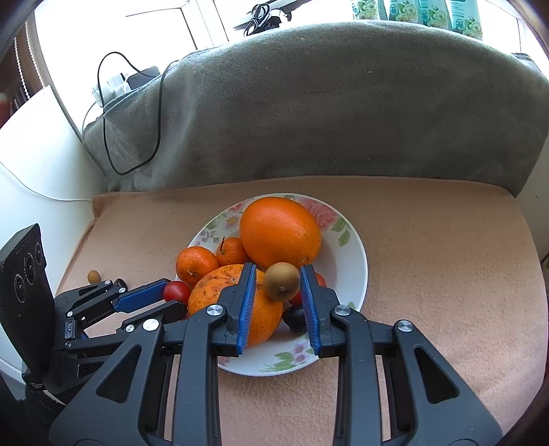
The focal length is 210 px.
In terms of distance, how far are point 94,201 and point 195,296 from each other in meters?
0.48

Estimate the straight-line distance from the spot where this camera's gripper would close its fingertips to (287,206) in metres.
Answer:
0.06

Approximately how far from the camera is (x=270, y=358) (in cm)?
13.2

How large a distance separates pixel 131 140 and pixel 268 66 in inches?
9.65

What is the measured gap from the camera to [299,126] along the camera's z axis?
20.0 cm

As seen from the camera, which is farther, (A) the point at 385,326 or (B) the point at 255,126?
(B) the point at 255,126

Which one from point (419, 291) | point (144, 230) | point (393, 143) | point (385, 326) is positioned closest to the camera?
point (385, 326)

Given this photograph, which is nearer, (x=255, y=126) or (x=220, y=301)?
(x=220, y=301)

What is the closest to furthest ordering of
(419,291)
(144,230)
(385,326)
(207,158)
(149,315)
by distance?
1. (385,326)
2. (149,315)
3. (419,291)
4. (207,158)
5. (144,230)

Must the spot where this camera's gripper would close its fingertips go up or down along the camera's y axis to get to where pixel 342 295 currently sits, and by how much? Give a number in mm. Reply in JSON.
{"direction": "down", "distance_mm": 24}

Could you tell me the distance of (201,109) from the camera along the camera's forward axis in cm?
19.6

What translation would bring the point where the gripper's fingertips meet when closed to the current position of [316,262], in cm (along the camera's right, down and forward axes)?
(3.6, 0.5, 5.9)

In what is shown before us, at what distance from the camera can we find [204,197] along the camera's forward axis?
0.999 feet

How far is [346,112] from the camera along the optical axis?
0.578 feet

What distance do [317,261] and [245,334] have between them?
0.408ft

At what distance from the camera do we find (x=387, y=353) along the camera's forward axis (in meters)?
0.06

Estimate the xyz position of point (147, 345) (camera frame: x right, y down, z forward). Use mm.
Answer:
(-44, 44, 53)

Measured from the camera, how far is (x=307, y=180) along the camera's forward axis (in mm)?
257

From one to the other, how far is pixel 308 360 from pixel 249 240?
106mm

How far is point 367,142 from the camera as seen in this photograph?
0.20 meters

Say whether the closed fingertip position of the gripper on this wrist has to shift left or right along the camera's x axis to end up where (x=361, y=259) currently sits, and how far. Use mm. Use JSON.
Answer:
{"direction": "right", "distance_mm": 67}

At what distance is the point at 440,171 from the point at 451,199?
0.119 feet

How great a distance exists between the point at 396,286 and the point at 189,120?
0.28 m

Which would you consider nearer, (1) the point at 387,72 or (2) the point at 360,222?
(1) the point at 387,72

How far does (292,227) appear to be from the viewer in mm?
159

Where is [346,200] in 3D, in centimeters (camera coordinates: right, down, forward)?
(7.9, -1.9, 22.7)

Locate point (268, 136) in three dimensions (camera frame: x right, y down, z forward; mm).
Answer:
(-7, -87, 215)
